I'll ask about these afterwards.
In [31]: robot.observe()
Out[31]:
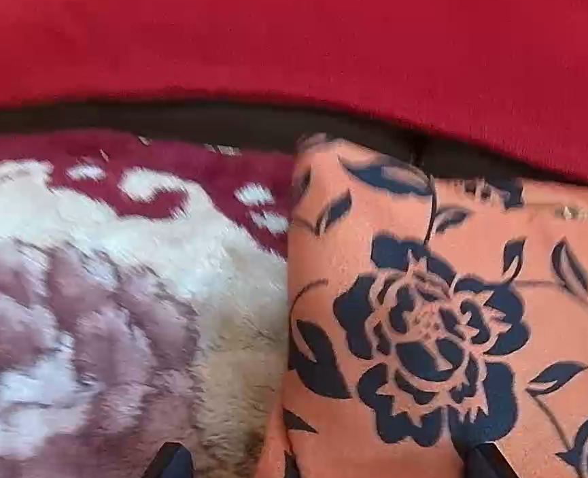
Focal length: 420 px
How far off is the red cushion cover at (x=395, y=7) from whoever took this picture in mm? About 217 mm
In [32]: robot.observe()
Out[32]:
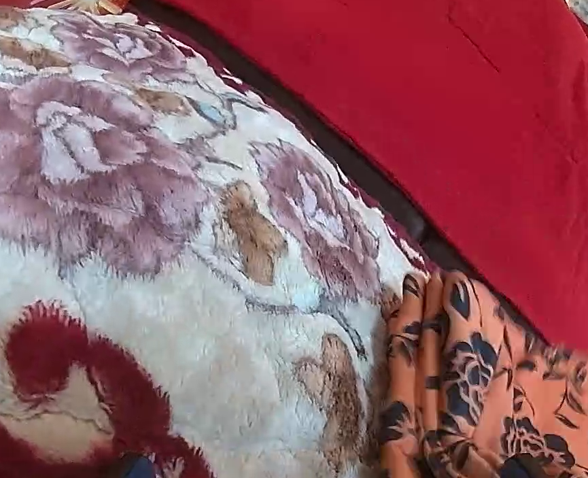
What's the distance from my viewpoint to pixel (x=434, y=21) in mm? About 476 mm
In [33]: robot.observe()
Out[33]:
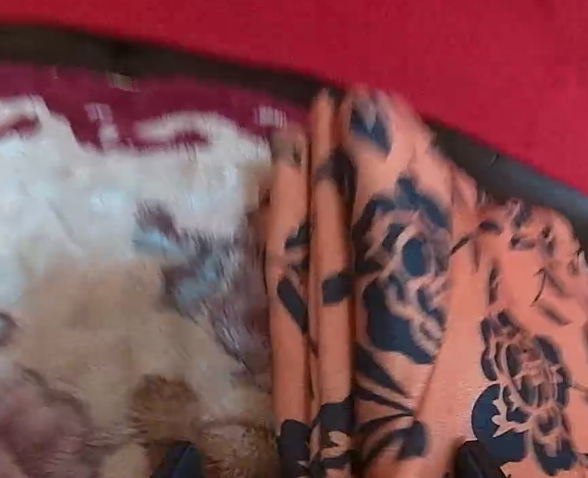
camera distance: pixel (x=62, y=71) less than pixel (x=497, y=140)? Yes
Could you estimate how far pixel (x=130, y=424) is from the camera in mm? About 117 mm
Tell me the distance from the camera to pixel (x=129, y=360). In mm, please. About 130 mm
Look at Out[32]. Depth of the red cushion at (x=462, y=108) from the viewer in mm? About 480 mm
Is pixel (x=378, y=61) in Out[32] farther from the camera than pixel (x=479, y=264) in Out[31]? Yes
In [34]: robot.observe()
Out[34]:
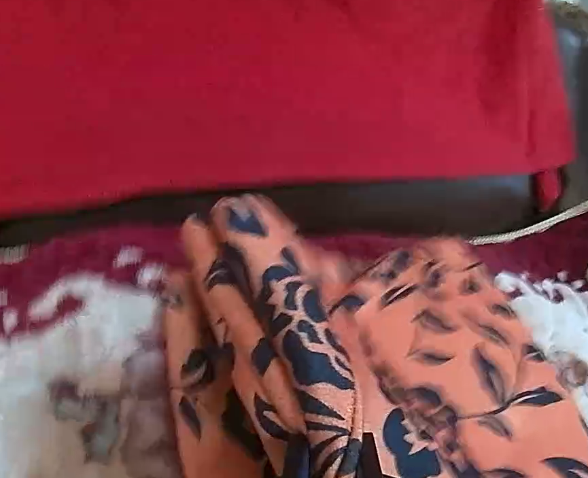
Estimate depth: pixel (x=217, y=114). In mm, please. About 362 mm
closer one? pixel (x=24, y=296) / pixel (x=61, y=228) Pixel (x=24, y=296)
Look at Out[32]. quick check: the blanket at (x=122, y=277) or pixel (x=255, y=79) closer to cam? The blanket at (x=122, y=277)
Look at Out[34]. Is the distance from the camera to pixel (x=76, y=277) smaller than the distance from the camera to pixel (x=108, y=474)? No
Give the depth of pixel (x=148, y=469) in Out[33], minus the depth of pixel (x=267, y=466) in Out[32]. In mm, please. -22 mm
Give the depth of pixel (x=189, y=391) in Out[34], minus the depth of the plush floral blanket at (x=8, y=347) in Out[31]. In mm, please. 39 mm
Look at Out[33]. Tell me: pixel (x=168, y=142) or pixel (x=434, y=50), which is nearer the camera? Pixel (x=168, y=142)
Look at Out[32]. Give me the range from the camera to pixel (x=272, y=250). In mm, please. About 204 mm
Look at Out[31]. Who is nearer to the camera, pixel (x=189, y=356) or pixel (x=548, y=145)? Pixel (x=189, y=356)
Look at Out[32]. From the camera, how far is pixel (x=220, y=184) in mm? About 205 mm
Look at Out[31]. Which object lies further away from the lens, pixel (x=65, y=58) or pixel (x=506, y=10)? Pixel (x=65, y=58)
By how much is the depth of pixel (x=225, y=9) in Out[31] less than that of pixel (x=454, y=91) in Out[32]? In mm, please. 241 mm
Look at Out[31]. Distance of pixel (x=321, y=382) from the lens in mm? About 107 mm
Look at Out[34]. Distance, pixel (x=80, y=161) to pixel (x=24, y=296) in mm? About 126 mm
